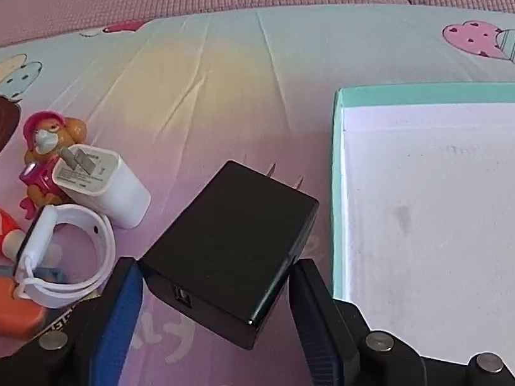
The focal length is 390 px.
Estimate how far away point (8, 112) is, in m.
0.32
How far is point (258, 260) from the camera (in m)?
0.11
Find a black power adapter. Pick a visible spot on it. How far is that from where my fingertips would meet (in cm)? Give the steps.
Where the fingertips would meet: at (214, 272), depth: about 12.9 cm
Black power adapter: at (236, 224), depth: about 11.9 cm
Forward = object depth - fingertip depth = 11.9 - 12.9 = -1.0 cm
Right of the fingertips: about 0.7 cm
Down from the fingertips: about -1.8 cm
Distance = sqrt(forward^2 + right^2 + down^2) = sqrt((-1.0)^2 + 0.7^2 + (-1.8)^2) = 2.2 cm
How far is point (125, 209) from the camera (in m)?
0.21
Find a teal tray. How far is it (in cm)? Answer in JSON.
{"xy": [337, 174], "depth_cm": 17.0}
